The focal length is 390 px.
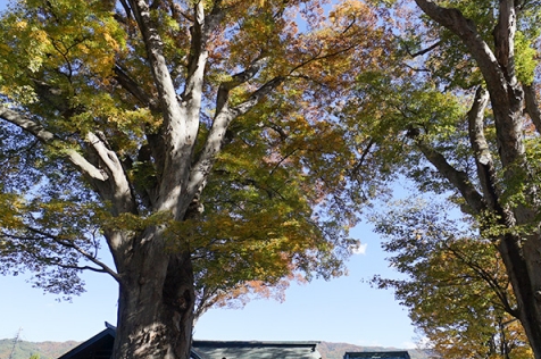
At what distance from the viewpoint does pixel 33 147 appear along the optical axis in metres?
10.9

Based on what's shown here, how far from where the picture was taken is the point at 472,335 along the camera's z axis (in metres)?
14.9

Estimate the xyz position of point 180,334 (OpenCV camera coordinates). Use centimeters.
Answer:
(-148, 258, 678)

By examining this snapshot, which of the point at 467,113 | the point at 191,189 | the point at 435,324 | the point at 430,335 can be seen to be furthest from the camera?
the point at 430,335

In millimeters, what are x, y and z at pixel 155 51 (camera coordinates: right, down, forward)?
(-2335, -2644, 8135)

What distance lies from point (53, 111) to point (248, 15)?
496 cm

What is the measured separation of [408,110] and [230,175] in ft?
15.6

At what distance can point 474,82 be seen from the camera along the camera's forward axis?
8.96 meters

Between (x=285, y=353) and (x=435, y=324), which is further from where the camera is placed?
(x=285, y=353)

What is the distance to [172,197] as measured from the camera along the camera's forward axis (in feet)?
24.7

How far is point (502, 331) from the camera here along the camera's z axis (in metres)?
12.1

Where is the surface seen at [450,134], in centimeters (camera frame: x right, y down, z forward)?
(449, -112, 927)

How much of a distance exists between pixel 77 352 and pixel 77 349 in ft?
0.76

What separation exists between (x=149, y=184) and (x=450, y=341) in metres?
17.9

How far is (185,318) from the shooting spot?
704cm

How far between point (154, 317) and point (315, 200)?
7729 mm

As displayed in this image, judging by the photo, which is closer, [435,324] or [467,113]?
[467,113]

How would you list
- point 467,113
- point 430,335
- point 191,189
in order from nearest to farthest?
point 191,189
point 467,113
point 430,335

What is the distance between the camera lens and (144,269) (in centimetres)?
685

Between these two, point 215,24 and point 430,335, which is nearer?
point 215,24

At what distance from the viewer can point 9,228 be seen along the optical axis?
6.45m

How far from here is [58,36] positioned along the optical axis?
7248 millimetres

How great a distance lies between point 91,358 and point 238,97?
1289 centimetres
